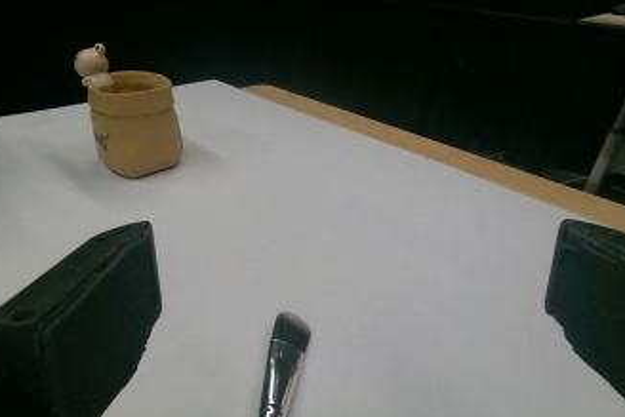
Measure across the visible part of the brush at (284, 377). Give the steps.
Real size ≈ 1.6 cm
Edge pixels: (266, 373), (297, 381)
Size in pixels = sqrt((297 - 266)^2 + (381 - 373)^2) = 32 px
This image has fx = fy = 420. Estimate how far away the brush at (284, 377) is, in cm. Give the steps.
Distance from the camera = focal length * real size / size in pixels = 420 * 1.6 / 32 = 21.0 cm
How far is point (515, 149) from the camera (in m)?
1.981
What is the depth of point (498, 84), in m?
1.882
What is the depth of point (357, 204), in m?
0.353
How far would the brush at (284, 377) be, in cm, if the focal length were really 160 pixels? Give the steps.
Distance from the camera = focal length * real size / size in pixels = 160 * 1.6 / 32 = 8.0 cm
